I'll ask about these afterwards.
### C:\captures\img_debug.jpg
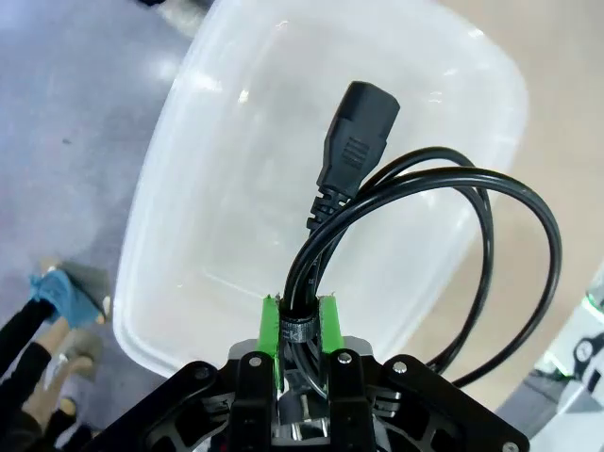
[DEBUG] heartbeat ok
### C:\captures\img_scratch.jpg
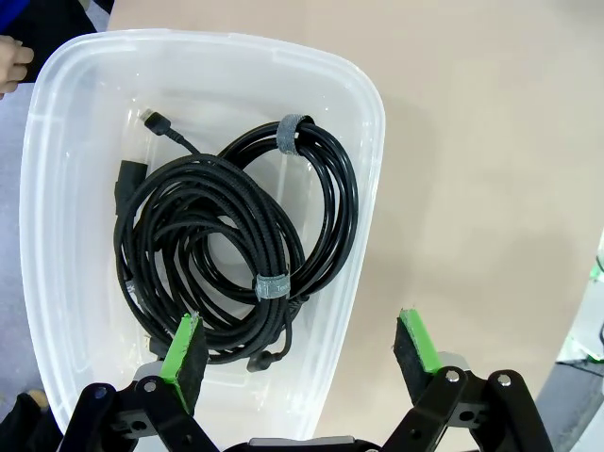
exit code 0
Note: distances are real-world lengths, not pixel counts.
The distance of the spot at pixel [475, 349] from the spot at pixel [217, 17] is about 17.0 in.
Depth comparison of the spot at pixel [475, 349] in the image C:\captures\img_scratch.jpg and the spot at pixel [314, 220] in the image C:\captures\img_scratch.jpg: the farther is the spot at pixel [475, 349] in the image C:\captures\img_scratch.jpg.
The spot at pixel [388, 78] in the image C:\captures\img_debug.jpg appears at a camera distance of 10.9 in.
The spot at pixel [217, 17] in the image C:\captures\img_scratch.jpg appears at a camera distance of 9.7 in.
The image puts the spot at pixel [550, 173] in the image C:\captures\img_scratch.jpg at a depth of 11.7 in.
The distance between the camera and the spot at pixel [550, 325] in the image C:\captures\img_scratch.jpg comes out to 13.7 in.
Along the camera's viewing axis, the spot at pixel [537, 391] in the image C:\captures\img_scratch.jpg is 14.9 in out.
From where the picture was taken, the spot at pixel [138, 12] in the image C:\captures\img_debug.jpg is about 37.3 in away.
